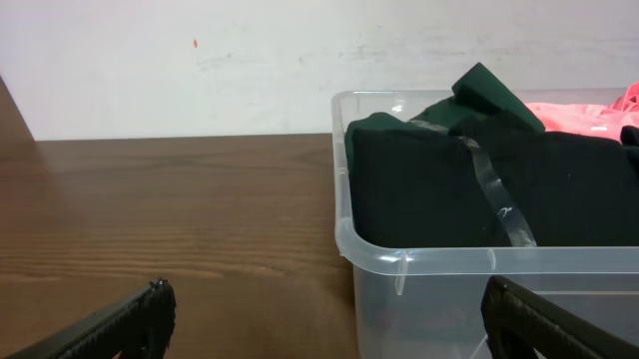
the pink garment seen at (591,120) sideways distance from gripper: 27 cm to the right
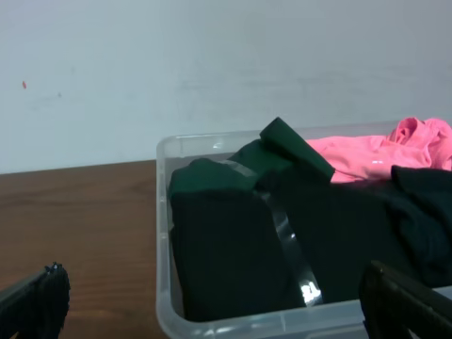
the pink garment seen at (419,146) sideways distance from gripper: 27 cm to the right
